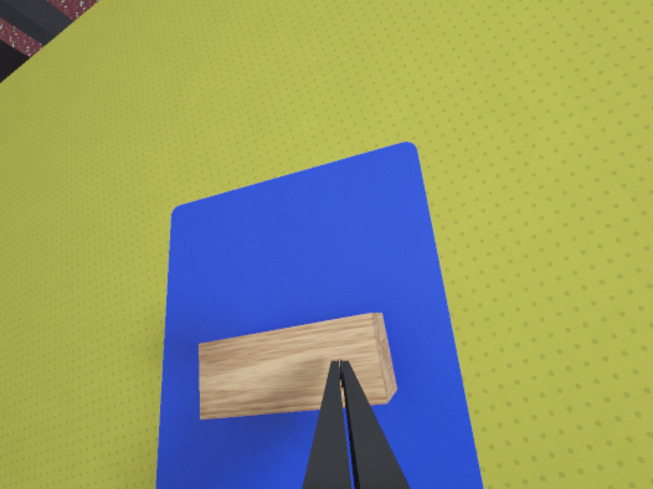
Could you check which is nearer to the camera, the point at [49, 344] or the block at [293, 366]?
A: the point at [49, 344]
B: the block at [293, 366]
B

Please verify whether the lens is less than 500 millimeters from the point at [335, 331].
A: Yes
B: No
A

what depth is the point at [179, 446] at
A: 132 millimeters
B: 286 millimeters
B

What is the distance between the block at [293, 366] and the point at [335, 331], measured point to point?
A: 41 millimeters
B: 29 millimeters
A

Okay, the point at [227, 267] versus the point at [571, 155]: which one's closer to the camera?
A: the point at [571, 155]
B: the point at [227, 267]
A

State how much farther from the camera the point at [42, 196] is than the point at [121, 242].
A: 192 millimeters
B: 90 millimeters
B

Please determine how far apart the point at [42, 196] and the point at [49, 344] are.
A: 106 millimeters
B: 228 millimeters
B

